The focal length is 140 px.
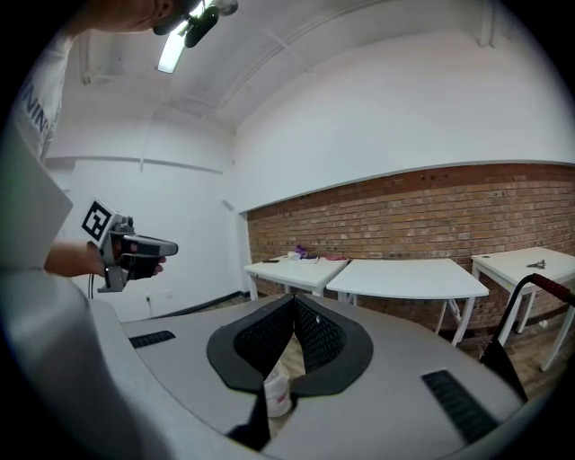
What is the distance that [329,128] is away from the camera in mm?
1076

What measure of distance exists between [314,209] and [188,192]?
1730 millimetres

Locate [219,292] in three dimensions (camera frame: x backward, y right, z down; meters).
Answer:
(-1.833, -1.131, 0.999)

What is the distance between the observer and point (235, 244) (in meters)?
2.065

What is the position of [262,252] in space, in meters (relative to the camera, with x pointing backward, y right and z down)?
(-1.941, -0.442, 0.369)

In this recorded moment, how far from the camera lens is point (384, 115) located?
30.44 inches

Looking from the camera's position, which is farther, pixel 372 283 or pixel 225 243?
pixel 225 243

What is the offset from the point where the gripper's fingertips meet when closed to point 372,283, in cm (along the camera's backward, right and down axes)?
(-52.3, 42.5, 24.1)

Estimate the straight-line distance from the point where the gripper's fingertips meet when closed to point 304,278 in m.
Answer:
0.745

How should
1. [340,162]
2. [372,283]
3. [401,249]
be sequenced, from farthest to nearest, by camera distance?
1. [340,162]
2. [401,249]
3. [372,283]

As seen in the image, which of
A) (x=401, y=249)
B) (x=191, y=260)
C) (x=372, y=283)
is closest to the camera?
(x=372, y=283)

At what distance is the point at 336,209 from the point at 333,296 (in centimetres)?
86.3

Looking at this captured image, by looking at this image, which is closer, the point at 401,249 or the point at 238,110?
the point at 401,249

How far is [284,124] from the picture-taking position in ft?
4.619

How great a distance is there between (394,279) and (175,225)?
89.80 inches

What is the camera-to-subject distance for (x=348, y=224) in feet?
3.828

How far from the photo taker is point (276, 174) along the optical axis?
1.513 meters

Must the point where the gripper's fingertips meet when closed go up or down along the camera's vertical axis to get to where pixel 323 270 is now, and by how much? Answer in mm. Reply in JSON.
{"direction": "down", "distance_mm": 251}

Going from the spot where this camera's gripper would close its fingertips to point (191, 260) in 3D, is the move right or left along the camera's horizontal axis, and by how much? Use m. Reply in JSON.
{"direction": "left", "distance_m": 1.380}

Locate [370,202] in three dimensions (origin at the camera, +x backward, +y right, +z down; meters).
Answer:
(-1.036, 0.646, -0.210)

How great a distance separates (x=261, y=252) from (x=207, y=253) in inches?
31.52

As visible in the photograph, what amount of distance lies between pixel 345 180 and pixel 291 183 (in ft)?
1.852

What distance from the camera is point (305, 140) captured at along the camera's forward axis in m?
1.241

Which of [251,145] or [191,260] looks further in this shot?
[251,145]

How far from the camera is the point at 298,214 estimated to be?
4.960ft

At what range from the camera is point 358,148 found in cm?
94.5

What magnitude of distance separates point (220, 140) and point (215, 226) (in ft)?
4.948
